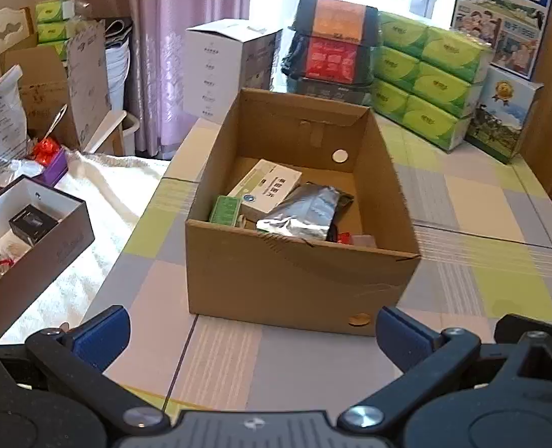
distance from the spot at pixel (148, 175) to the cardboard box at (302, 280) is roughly 79.5 cm
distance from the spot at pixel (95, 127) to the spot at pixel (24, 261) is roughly 85.1 cm
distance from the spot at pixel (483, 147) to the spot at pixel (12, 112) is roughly 130.5 cm
